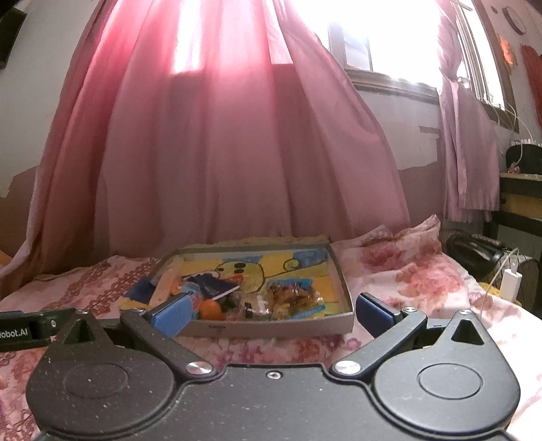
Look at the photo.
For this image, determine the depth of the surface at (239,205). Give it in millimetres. 692 mm.
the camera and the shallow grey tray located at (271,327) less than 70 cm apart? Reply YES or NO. YES.
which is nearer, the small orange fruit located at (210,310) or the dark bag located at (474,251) The small orange fruit.
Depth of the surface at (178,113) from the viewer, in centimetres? 63.6 cm.
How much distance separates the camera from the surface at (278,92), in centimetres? 61.9 cm.
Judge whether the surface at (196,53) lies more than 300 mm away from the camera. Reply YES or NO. YES.
